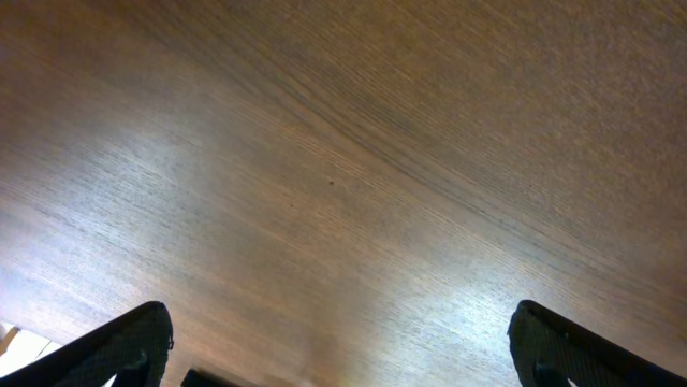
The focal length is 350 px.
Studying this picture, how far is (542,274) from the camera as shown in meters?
0.286

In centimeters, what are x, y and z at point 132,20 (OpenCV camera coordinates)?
(-14.5, -11.9, 23.7)

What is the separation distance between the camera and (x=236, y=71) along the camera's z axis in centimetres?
24.4

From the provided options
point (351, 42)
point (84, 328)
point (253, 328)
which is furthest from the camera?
point (84, 328)

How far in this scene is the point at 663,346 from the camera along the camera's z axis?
305 millimetres

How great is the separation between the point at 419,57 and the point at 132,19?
19.6cm

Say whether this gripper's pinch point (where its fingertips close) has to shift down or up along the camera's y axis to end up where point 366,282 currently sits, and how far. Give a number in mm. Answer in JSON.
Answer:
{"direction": "down", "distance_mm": 44}

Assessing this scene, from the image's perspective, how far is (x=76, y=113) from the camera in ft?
0.888

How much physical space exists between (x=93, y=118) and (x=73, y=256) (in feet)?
0.503

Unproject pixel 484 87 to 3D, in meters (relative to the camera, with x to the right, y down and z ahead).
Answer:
(0.093, -0.071, 0.230)

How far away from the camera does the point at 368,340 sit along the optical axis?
341mm

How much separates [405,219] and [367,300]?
0.091m

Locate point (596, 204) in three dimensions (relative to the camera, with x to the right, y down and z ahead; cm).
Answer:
(18.7, 0.8, 25.6)

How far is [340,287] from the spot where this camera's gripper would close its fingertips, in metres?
0.226

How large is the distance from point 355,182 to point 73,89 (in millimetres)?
227

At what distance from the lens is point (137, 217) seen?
307mm

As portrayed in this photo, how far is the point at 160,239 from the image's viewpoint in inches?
12.42

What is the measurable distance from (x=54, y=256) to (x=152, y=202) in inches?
5.50

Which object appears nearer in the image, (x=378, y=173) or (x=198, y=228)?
(x=378, y=173)

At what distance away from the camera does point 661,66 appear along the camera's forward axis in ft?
0.700

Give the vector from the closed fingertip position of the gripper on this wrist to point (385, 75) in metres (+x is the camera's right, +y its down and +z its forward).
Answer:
(0.029, -0.113, 0.138)

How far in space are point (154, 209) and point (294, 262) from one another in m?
0.131

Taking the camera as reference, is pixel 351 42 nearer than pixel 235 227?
Yes

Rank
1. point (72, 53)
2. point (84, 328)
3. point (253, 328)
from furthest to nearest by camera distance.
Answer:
1. point (84, 328)
2. point (253, 328)
3. point (72, 53)

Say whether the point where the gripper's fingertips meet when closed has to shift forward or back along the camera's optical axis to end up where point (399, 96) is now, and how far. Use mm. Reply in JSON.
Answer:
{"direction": "forward", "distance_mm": 143}

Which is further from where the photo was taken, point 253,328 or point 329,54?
point 253,328

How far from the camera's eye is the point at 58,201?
1.016ft
